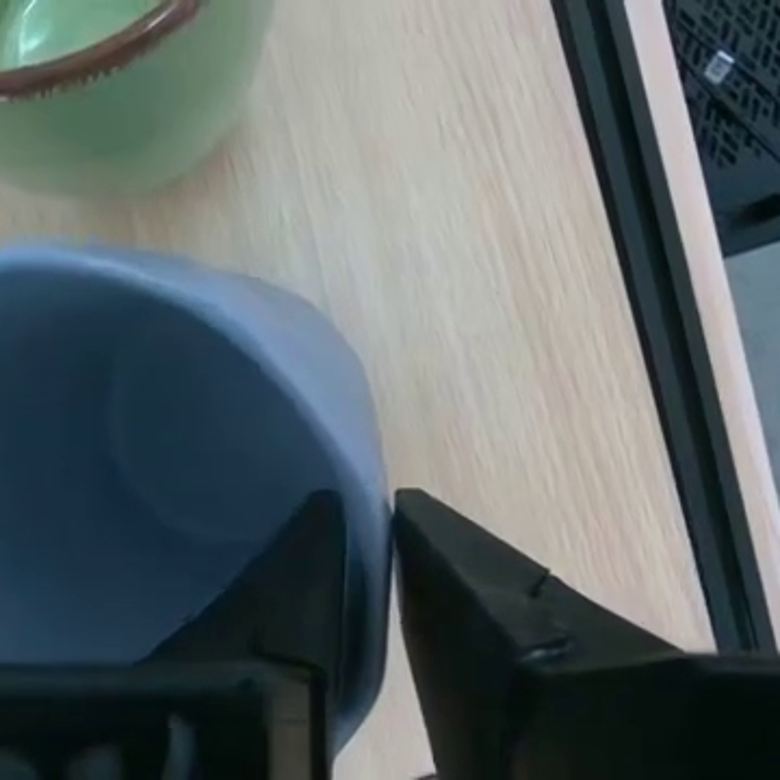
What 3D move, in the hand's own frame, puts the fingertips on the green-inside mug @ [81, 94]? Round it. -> Left by 4 centimetres; up by 6 centimetres; forward by 1 centimetre
